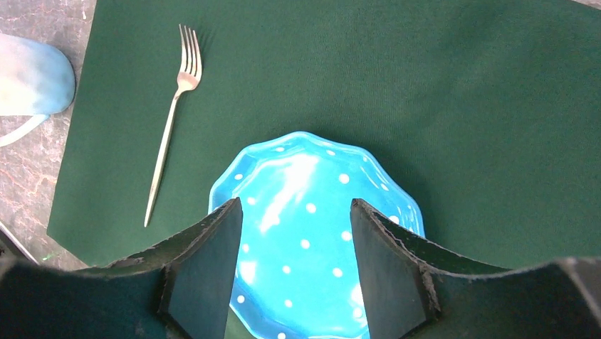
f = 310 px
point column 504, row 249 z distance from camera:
8 in
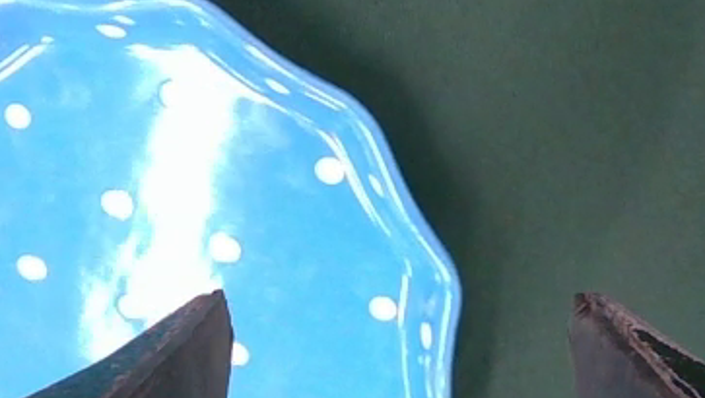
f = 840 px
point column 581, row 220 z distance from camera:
9 in
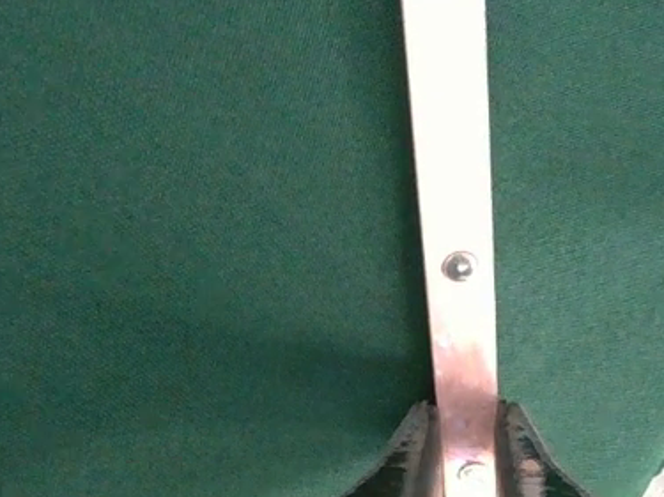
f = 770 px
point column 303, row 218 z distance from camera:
5 in
